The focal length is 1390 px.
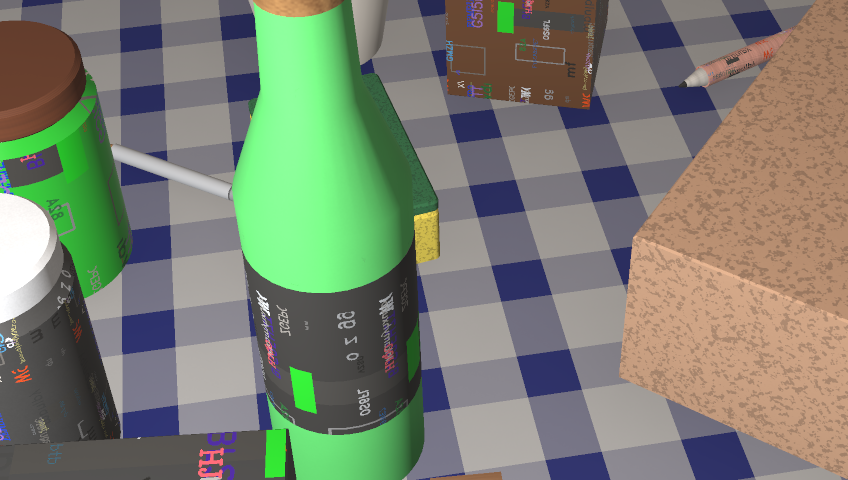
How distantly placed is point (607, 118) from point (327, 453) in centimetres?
26.2

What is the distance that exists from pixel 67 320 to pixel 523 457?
185 mm

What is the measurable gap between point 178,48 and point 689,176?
1.070 ft

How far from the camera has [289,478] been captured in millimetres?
500

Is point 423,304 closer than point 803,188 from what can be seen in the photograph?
No

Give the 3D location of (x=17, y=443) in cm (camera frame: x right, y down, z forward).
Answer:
(-14.8, 7.4, 50.8)

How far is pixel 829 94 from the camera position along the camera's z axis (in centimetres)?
57.8

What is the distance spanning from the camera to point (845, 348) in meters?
0.495

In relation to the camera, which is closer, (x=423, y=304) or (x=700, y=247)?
(x=700, y=247)

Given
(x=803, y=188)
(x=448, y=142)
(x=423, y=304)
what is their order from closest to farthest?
(x=803, y=188), (x=423, y=304), (x=448, y=142)

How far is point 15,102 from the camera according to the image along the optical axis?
543 millimetres

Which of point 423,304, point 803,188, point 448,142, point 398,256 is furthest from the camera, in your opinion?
point 448,142

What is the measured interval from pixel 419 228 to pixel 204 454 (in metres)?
0.160

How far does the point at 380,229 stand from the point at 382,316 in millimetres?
40

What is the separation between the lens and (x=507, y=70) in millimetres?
698

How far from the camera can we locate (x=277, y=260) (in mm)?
453

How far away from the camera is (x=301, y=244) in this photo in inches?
17.48

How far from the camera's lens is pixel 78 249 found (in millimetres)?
594

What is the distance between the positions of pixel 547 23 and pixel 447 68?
0.060 meters

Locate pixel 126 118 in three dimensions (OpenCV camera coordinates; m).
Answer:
(-0.152, -0.062, 0.712)

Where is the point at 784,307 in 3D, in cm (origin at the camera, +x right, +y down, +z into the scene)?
(12.9, 2.4, 50.0)

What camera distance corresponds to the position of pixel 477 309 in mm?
609

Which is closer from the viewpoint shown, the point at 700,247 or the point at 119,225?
the point at 700,247
